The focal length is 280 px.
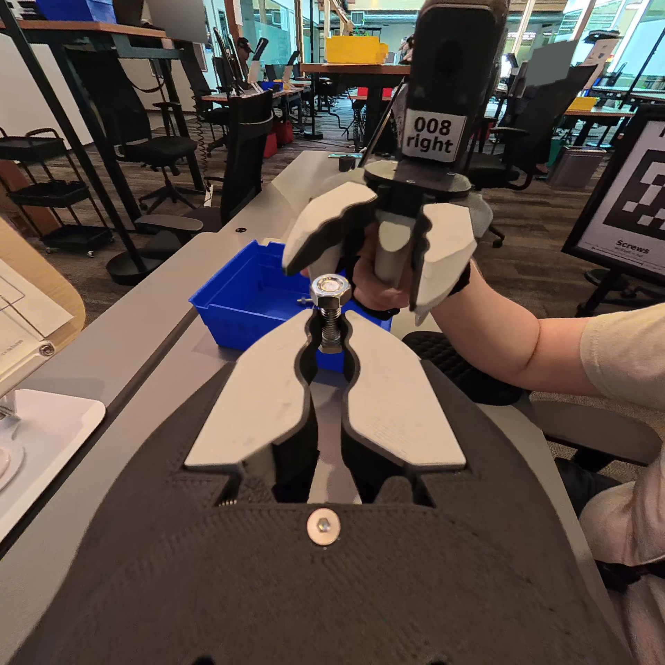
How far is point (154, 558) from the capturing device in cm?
4.6

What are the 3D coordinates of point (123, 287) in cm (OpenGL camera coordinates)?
(-133.8, 28.7, -178.6)

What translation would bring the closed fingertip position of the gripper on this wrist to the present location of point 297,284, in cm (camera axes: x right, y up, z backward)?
(-7.3, 9.0, -43.5)

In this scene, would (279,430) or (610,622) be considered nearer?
(279,430)

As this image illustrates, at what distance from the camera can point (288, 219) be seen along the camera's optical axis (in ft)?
3.152

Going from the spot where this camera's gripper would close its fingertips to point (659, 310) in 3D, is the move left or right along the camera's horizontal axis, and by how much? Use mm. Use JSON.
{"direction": "right", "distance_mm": 334}

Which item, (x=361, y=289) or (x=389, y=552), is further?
(x=361, y=289)

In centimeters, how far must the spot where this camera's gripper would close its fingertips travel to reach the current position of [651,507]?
42.4

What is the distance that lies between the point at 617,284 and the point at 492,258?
2.546 feet

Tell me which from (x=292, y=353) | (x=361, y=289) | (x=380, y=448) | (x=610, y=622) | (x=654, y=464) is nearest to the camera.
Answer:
(x=380, y=448)

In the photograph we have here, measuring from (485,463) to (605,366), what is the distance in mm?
359

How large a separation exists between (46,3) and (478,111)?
254.5 centimetres

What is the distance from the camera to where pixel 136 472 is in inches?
2.46

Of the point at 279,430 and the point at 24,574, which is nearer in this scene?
the point at 279,430

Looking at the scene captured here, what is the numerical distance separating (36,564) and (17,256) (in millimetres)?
303

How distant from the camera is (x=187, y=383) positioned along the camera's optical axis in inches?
16.66

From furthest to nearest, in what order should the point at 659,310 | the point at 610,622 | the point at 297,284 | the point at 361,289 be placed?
the point at 297,284 > the point at 659,310 > the point at 610,622 > the point at 361,289

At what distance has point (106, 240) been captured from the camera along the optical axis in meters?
2.160

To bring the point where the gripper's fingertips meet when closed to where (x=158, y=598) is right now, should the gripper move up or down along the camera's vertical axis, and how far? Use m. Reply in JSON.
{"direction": "down", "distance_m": 0.049}

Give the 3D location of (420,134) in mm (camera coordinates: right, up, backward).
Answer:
(61, 137, -193)

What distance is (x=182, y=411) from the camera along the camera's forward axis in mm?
77

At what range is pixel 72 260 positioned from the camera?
6.597ft

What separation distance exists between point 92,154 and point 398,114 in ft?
15.843

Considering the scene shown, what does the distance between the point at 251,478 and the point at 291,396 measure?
0.024 metres

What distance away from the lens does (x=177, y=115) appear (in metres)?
2.522

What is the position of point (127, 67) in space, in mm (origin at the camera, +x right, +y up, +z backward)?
(-3486, 4509, -4739)

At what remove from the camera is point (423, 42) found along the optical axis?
154 mm
